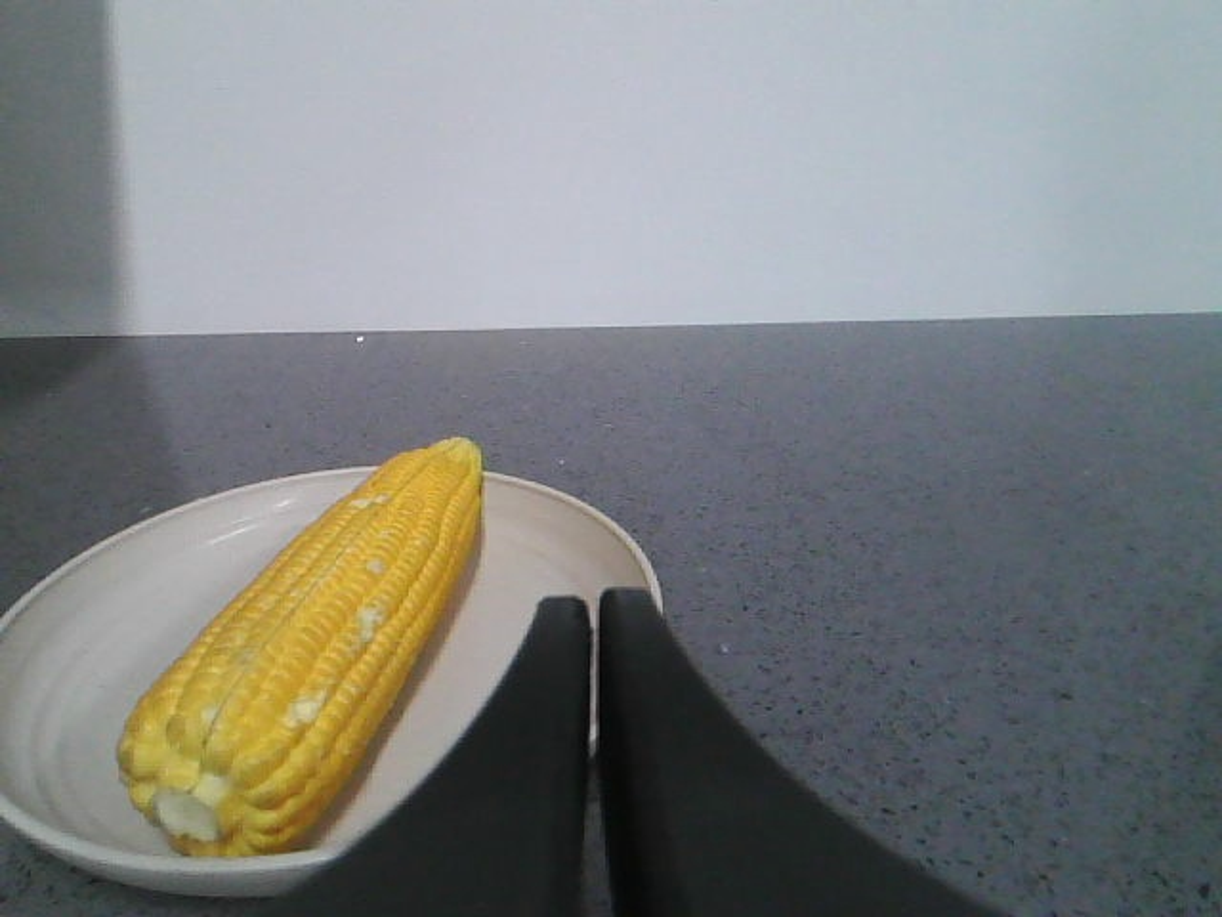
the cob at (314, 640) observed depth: 10 inches
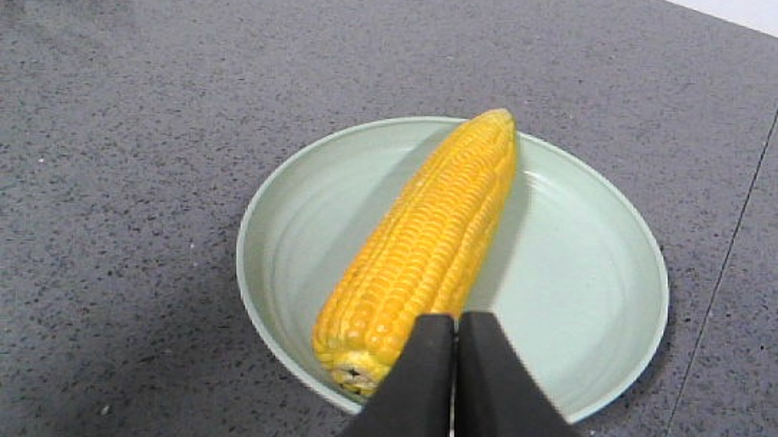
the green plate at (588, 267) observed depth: 13 inches
